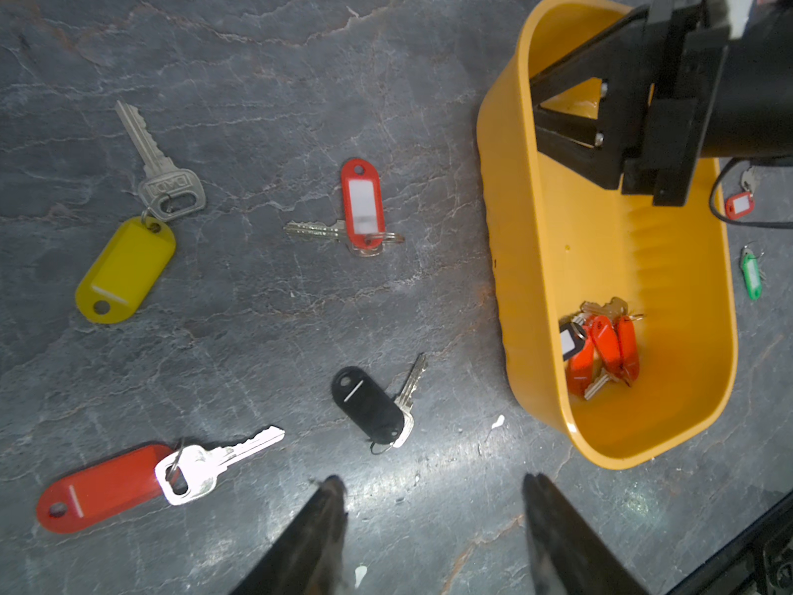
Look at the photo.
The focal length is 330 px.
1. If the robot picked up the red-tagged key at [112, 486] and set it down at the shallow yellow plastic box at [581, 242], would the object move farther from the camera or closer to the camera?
farther
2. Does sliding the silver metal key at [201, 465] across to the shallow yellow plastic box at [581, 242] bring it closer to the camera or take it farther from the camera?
farther
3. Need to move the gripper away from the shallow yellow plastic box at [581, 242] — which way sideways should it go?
left
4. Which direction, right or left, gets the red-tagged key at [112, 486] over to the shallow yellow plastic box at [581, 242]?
right
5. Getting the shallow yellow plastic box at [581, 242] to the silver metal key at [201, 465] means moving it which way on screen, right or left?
left
